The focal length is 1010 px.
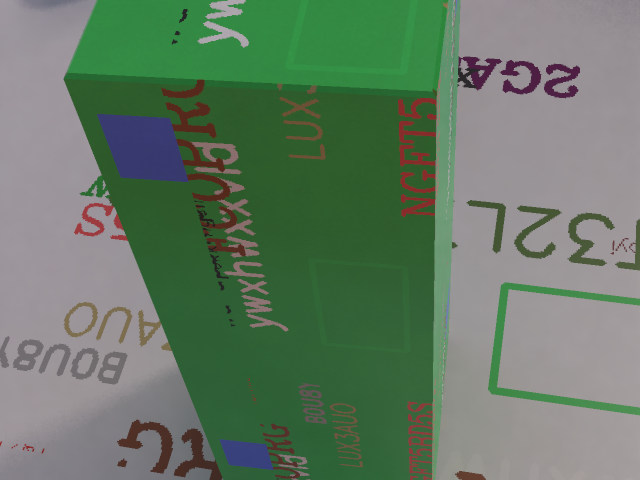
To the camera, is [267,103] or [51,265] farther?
[51,265]

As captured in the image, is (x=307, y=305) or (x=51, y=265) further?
(x=51, y=265)

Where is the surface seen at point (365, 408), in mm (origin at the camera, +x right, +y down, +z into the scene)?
(12, 45, 273)

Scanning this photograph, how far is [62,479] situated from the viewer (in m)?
0.353

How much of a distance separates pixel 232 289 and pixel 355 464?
0.095m

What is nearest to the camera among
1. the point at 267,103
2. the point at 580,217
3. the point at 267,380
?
the point at 267,103

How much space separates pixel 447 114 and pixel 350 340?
60 mm

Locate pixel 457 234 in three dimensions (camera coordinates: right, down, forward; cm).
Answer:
(5.5, -0.2, 40.1)

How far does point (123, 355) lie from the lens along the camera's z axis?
1.250ft

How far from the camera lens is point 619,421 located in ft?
1.144

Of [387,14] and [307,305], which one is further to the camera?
[307,305]

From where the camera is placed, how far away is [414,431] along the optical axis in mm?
280

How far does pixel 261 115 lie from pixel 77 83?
3.4 centimetres

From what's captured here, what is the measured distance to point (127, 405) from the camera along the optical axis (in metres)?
0.368

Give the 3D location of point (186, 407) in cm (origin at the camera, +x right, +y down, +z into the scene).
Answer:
(-4.8, 6.1, 36.6)

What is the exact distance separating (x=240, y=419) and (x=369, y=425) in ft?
0.124

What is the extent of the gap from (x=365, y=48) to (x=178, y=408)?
0.708ft

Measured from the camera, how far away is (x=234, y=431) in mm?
298

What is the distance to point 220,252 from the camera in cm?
22.3

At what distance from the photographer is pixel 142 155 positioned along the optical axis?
0.199 m

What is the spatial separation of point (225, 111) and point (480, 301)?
0.712 ft

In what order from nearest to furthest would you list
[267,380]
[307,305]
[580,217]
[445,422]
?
1. [307,305]
2. [267,380]
3. [445,422]
4. [580,217]

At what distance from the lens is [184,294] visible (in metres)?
0.239
